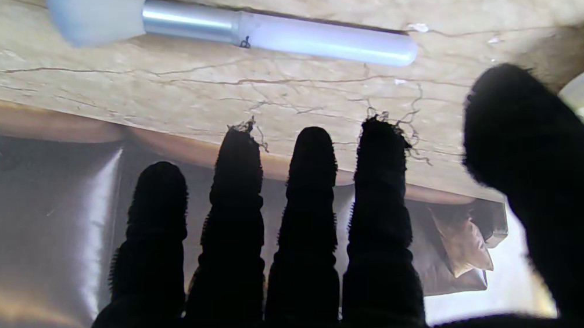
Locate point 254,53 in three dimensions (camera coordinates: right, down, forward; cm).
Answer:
(-2.1, -6.2, 17.5)

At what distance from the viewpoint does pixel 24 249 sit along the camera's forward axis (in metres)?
0.289

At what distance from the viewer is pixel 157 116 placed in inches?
12.30

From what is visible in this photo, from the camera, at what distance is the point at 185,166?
0.410 meters

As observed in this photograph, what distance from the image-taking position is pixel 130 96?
0.257m

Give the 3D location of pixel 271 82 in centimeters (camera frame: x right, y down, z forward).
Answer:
(-1.4, -5.5, 21.3)

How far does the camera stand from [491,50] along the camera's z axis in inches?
6.16

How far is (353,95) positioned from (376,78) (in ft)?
0.100

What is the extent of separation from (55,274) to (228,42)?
0.308 meters

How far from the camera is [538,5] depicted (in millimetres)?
124

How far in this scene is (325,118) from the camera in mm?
276

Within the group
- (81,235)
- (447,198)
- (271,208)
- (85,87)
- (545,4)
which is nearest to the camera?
(545,4)

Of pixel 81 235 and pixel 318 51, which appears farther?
pixel 81 235

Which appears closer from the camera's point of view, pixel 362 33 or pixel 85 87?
pixel 362 33

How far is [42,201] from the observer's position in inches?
12.08

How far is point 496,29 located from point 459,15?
21mm

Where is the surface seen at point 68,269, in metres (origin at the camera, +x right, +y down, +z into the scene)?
(-0.225, 0.106, 0.308)

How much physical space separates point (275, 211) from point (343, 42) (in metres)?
0.364

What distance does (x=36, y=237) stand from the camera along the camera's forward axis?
0.975ft

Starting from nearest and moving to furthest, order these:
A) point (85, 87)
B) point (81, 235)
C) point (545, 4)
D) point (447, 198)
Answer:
1. point (545, 4)
2. point (85, 87)
3. point (81, 235)
4. point (447, 198)

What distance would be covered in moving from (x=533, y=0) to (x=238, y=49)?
0.429ft

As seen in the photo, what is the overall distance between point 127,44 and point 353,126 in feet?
0.633
